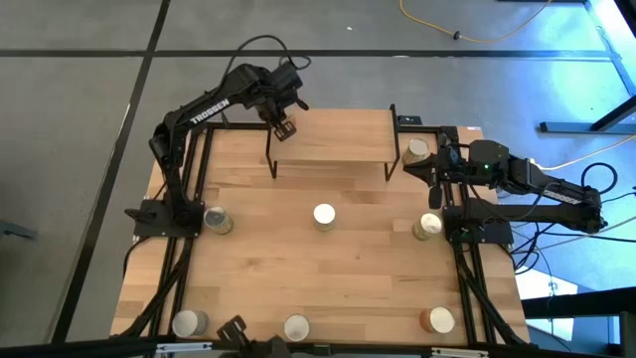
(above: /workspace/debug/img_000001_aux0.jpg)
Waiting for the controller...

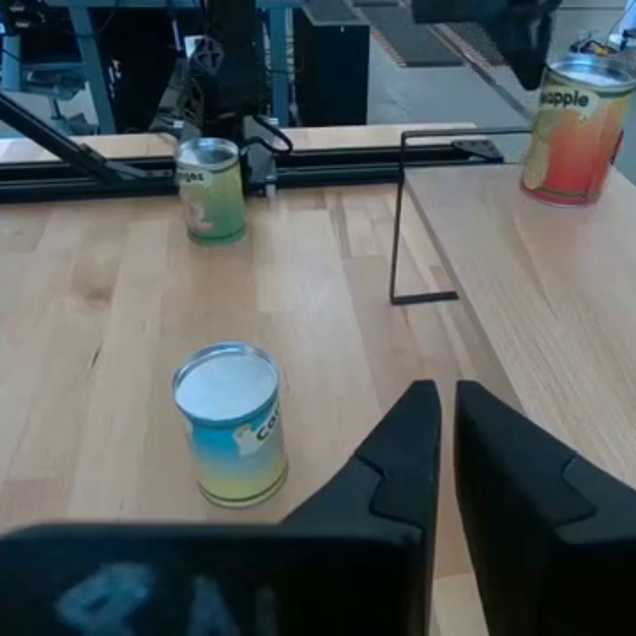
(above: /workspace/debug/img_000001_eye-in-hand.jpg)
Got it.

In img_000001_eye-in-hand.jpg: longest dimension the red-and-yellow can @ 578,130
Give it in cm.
11.3 cm
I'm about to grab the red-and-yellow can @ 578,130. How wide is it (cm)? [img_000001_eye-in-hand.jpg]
6.9 cm
